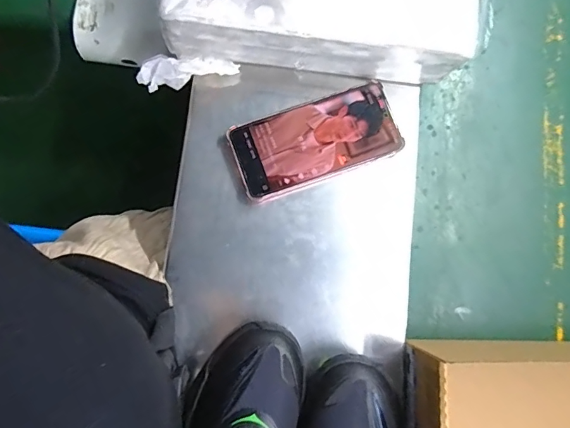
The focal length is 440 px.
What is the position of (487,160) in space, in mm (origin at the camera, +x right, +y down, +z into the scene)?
(217, -58, 483)

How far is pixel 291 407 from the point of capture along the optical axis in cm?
36.6

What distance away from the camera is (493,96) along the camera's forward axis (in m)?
0.50

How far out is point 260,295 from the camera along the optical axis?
42.4cm

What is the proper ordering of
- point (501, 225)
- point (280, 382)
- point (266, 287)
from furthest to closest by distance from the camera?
point (501, 225), point (266, 287), point (280, 382)

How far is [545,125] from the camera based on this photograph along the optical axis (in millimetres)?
493

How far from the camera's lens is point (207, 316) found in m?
0.42

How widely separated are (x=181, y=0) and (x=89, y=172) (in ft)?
3.31

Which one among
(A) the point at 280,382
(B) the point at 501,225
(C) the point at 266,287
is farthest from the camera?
(B) the point at 501,225

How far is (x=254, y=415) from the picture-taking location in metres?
0.34

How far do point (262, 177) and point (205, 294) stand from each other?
4.94 inches

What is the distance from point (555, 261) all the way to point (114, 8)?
584 millimetres

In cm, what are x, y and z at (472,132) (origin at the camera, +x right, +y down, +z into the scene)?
(20.4, -9.0, 48.9)

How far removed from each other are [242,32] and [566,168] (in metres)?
0.37

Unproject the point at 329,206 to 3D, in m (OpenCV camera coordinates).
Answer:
(0.044, -0.007, 0.440)

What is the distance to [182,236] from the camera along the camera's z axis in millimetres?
428

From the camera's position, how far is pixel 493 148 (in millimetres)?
486

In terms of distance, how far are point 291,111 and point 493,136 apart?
0.747ft

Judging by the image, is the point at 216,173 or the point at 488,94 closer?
the point at 216,173

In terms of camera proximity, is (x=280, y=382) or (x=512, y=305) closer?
(x=280, y=382)

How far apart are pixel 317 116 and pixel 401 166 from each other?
10.0 cm

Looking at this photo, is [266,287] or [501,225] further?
[501,225]

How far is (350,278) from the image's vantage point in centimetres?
43.0
